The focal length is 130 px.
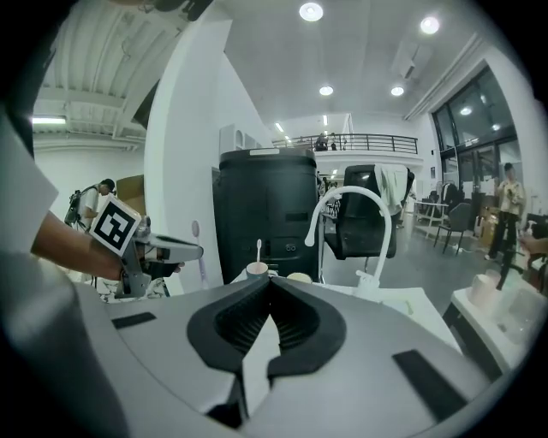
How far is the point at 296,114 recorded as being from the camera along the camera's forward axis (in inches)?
186.72

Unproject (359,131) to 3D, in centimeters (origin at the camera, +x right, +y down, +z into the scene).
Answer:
(382.9, -371.4, 446.4)

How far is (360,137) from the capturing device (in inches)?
178.53

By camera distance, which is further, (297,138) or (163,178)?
(297,138)

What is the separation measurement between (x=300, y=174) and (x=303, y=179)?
1.06 inches

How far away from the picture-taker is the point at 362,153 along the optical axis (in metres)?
4.60

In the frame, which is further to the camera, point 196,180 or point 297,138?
point 297,138

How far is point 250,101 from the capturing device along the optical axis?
2415 mm

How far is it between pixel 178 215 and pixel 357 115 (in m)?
7.14

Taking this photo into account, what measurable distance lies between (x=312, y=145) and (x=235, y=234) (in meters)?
6.02

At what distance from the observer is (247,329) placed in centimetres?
7.4

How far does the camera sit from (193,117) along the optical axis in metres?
0.43

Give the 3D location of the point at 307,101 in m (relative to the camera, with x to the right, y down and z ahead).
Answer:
(1.439, -4.639, 4.135)

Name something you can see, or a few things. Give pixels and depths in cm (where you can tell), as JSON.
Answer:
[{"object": "toothbrush", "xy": [195, 229]}, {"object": "pink cup", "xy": [258, 269], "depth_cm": 41.5}]

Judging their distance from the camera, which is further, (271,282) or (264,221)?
(264,221)

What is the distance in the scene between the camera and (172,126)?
13.99 inches

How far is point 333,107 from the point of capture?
424.2 cm

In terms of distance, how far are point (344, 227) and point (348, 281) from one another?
0.73 m
